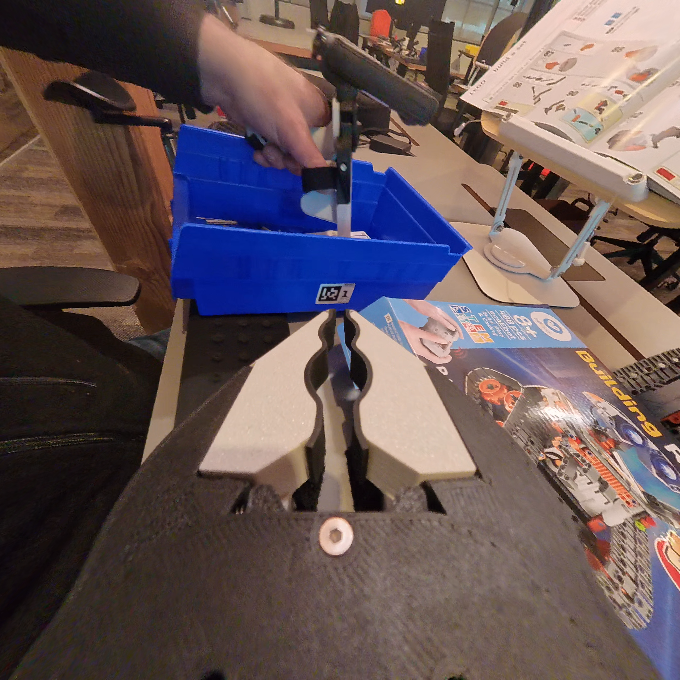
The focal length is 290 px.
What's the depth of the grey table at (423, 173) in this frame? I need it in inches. about 28.1 inches
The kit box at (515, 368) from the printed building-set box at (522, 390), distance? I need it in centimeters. about 2.2 centimeters
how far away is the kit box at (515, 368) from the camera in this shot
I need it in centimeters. about 23.5 centimeters
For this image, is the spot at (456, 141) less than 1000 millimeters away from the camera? no
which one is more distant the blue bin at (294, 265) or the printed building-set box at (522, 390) the blue bin
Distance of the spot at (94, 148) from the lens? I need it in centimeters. about 56.9 centimeters
